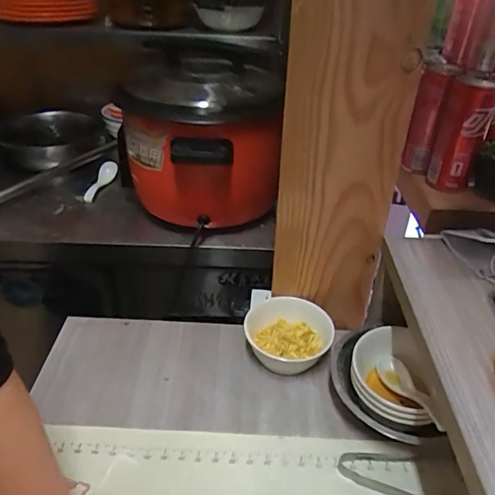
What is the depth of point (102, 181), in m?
0.98
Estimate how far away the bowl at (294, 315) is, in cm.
65.2
